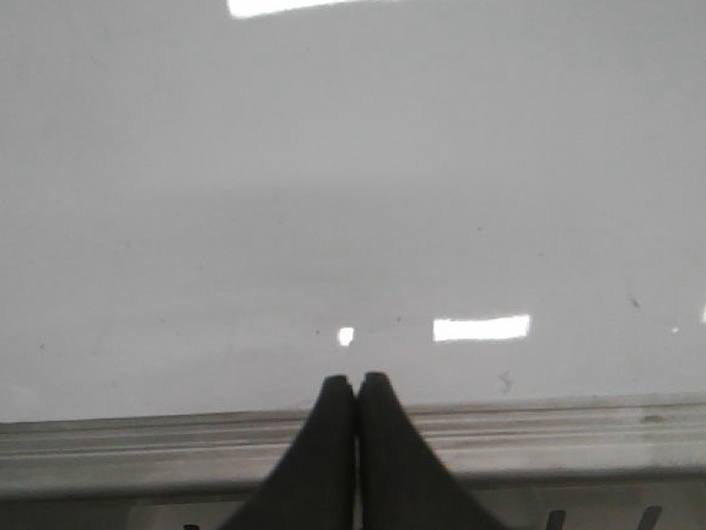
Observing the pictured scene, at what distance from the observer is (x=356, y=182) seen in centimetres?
16.9

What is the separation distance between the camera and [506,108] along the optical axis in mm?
168

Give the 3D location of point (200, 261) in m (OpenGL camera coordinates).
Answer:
(-0.043, 0.001, -0.170)

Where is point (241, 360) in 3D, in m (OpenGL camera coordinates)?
(-0.031, -0.027, -0.169)

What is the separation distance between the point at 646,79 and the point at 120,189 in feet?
0.49

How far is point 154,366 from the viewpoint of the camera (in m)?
0.17

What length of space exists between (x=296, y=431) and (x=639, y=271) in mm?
103

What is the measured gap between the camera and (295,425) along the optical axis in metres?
0.17

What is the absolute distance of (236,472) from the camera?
0.535 feet

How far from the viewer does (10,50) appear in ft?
0.57

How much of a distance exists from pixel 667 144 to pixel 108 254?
0.16 metres

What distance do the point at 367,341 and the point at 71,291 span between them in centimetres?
8.5

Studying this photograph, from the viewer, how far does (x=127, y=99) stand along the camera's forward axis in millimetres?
173

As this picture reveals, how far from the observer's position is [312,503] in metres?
0.07
